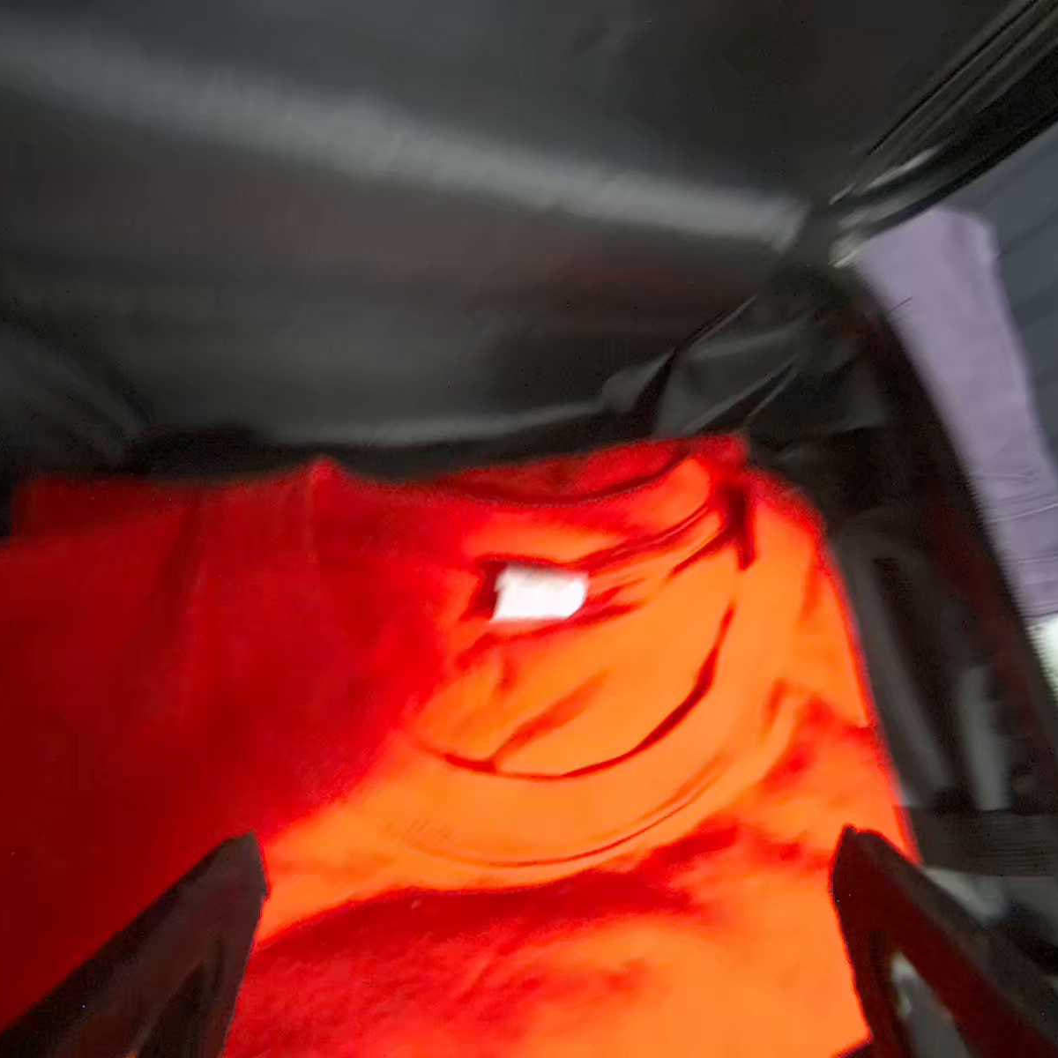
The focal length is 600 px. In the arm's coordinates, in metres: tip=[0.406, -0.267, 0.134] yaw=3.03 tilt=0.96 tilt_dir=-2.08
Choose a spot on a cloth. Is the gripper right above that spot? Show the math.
Cloth: at (548, 809)
Spot straight below the gripper: (415, 846)
Offset right in the image ≈ 0.036 m
Offset up in the image ≈ 0.007 m
Image right, in the arm's axes = (cos(yaw), sin(yaw)) = (cos(3.03), sin(3.03)) = (-0.994, 0.111)
Image up, in the arm's axes = (-sin(yaw), cos(yaw)) = (-0.111, -0.994)
Move = offset right * image right + offset up * image up = 0.036 * (-0.994, 0.111) + 0.007 * (-0.111, -0.994) = (-0.037, -0.003) m
New position = tip + move = (0.406, -0.267) + (-0.037, -0.003) = (0.369, -0.270) m
Length of the move = sqrt((-0.037)^2 + (-0.003)^2) = 0.037 m
Lined up (within 0.02 m)? 0.037 >= 0.02, so no
